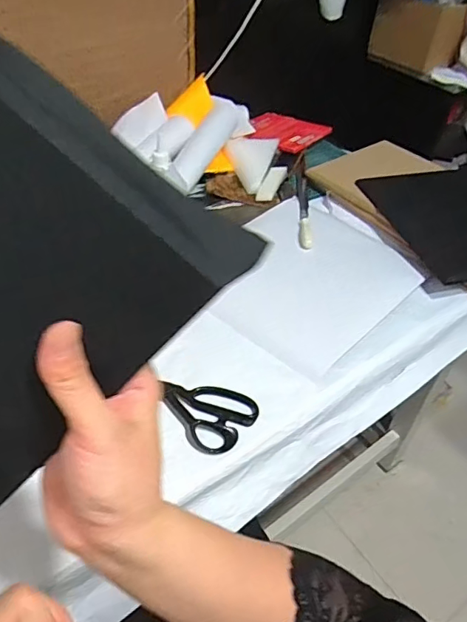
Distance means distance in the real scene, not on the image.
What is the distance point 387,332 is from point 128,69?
73.2 cm

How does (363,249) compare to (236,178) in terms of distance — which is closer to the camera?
(363,249)

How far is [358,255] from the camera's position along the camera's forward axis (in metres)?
0.820

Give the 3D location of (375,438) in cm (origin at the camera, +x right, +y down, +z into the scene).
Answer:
(38.2, 34.4, 134.9)

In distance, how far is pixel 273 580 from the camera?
32.1 centimetres

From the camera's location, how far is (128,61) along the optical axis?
0.997 metres

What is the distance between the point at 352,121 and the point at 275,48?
33.4cm

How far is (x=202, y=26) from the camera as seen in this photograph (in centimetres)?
115.4

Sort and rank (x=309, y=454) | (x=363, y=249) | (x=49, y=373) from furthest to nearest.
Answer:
(x=363, y=249) > (x=309, y=454) > (x=49, y=373)

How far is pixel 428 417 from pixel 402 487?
200 mm

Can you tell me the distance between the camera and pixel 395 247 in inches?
33.60

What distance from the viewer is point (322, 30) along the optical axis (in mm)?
1257

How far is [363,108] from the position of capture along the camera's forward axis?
1421 millimetres

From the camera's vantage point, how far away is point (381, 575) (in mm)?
1167

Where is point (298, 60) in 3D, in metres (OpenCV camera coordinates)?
(0.168, -0.644, 1.284)

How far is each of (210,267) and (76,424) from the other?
10.0 centimetres

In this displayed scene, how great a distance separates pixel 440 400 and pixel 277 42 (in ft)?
3.122

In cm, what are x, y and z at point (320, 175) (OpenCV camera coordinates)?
(16.9, -26.3, 97.1)

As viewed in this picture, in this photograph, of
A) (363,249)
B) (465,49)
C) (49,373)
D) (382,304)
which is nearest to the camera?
(49,373)

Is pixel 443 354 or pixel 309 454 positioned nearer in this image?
pixel 309 454

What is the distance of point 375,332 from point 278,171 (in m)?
0.445

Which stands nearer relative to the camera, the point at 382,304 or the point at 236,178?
the point at 382,304

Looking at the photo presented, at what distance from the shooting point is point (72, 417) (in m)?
0.241
